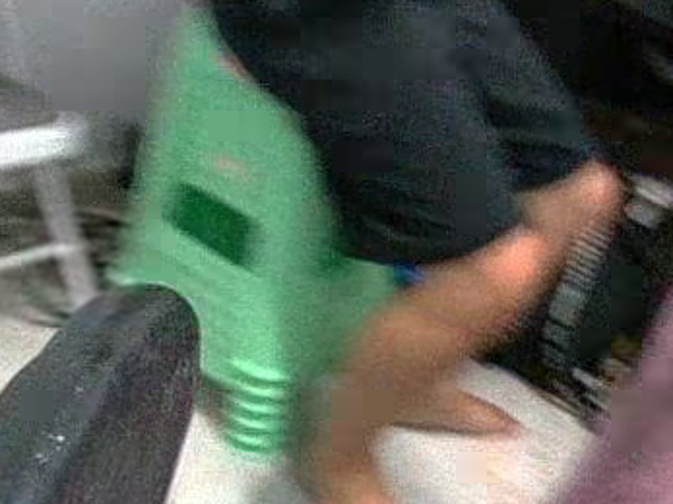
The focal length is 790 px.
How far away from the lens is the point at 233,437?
3.711 feet

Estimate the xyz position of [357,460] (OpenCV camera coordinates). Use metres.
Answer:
(0.028, 0.269, 1.010)

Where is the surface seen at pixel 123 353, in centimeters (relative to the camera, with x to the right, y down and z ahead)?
(-2.1, 1.0, 7.9)

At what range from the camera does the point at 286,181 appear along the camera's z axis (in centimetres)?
97.1

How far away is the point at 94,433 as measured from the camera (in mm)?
70

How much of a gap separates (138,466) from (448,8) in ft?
2.969

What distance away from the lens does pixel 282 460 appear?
1143mm

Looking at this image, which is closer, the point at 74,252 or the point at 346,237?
the point at 346,237

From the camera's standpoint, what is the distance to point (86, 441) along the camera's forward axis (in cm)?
6.9

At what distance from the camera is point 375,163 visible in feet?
2.787

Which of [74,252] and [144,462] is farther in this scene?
[74,252]

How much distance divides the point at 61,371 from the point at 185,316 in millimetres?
26

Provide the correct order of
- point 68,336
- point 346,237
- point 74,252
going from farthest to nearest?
point 74,252 → point 346,237 → point 68,336

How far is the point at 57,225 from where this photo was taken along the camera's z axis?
1199 mm

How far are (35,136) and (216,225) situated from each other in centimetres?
23.9

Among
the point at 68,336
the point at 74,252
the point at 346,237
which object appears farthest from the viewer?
the point at 74,252

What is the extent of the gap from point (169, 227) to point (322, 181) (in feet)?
0.897

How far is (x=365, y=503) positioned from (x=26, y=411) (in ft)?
3.294

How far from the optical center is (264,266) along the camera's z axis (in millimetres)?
1017

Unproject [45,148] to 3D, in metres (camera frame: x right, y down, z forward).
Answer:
(-0.357, -0.127, 1.017)

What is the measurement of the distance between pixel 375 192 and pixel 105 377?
2.599ft

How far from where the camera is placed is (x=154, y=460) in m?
0.089
